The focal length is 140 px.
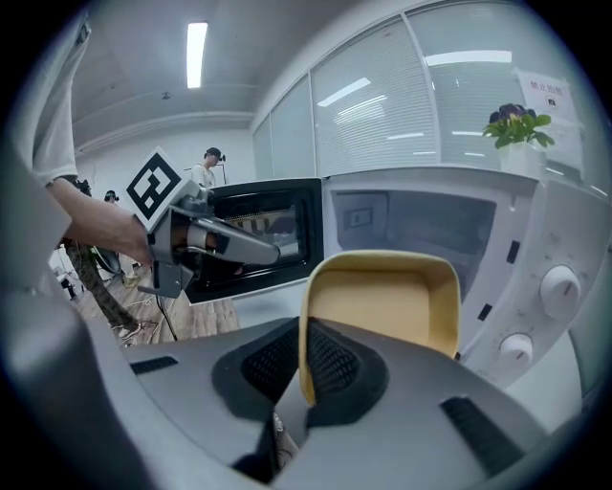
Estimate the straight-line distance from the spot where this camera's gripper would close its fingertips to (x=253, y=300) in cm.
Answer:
24.8

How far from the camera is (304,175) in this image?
1.56m

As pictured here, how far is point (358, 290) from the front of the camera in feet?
0.46

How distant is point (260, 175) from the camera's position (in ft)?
8.79

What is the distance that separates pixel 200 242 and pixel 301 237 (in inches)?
9.10

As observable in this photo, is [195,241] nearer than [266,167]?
Yes

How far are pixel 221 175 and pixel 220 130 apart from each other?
3.521ft

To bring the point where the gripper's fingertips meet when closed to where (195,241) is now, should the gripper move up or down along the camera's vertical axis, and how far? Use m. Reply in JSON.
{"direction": "up", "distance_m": 0.057}

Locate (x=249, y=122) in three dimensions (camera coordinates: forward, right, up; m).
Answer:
(2.534, -1.306, 2.746)

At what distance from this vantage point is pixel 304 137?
1373 millimetres

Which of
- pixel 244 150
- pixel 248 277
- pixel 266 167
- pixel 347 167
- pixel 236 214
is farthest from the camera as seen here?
pixel 244 150

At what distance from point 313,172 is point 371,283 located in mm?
1526

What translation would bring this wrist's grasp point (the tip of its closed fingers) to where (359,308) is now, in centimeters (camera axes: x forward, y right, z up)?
(3.0, 6.0, -1.3)

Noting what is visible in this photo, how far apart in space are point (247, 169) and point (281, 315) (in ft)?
11.01

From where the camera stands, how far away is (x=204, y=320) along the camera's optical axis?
41.61 inches

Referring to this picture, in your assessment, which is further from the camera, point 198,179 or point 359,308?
point 198,179

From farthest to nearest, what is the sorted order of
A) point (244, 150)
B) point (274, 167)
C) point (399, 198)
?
point (244, 150)
point (274, 167)
point (399, 198)

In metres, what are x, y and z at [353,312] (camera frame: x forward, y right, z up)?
(0.135, 0.047, -0.069)

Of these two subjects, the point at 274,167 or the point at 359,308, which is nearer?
the point at 359,308

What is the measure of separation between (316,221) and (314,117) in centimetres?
150.6

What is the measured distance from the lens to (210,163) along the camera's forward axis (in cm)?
141.5

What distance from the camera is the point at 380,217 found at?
456 millimetres

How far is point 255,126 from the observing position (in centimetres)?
234.7

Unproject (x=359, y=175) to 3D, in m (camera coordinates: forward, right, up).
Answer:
(0.223, 0.088, 0.118)

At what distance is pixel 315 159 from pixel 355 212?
4.096 feet

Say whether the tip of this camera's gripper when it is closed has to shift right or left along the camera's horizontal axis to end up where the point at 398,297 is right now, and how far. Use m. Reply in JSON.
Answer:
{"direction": "right", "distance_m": 0.110}

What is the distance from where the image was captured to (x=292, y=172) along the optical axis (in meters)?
1.76
